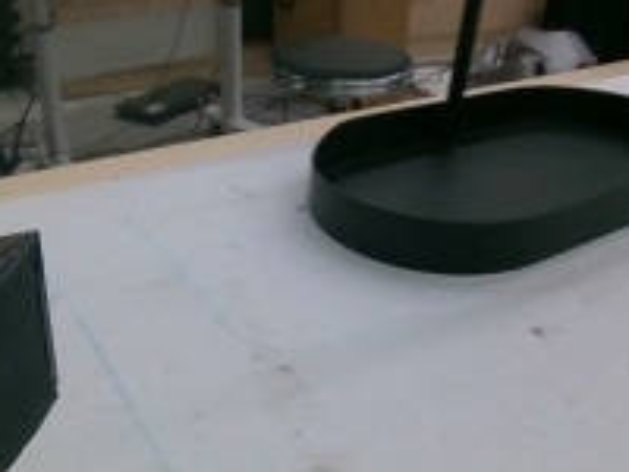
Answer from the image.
(1) how far away is the spot at pixel (92, 17) from the spot at pixel (202, 80)
(in centimetres) A rough figure will do. Answer in JSON.
Solution: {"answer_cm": 41}
(2) Quick one: depth of the spot at pixel (294, 394) (centimetres)? A rough figure will do. Answer in JSON.
Solution: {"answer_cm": 26}
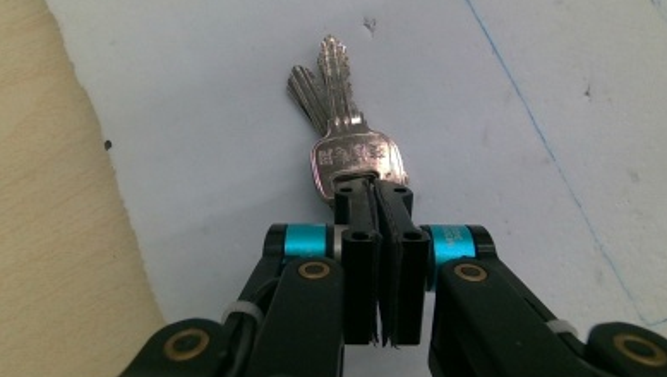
(3) how far away is the spot at pixel (590, 139) from the spot at pixel (246, 144)
(in centimetres) A rough figure will do. Answer in JSON.
Solution: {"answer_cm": 11}
(4) Quick one: depth of the spot at pixel (102, 108) (centimetres)? A rough figure will do. Answer in JSON.
Solution: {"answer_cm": 12}
